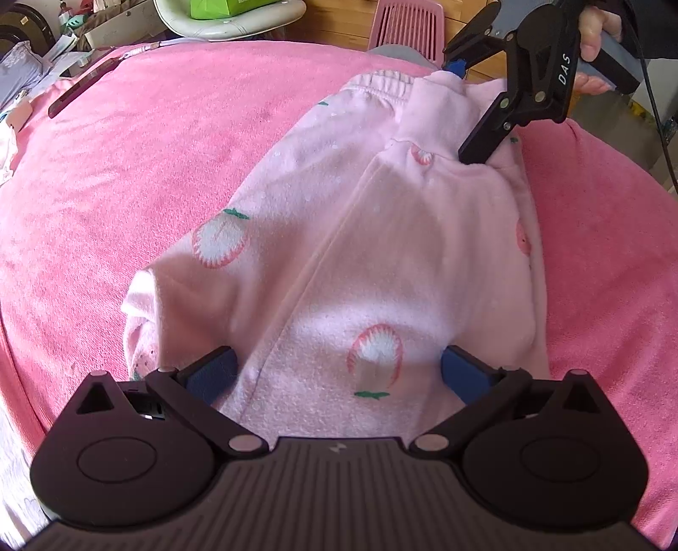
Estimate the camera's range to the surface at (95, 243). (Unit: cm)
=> 17.4 centimetres.
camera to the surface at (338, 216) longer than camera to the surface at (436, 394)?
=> yes
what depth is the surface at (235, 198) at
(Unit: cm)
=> Somewhere near 16.0 centimetres.
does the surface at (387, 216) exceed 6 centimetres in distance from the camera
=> yes
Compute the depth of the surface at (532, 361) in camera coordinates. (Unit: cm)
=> 13.3 centimetres or so.
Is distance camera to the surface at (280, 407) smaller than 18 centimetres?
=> yes
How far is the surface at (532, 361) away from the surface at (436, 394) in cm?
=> ~5.8 centimetres
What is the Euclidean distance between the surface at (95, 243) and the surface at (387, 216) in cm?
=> Approximately 19.8 centimetres.
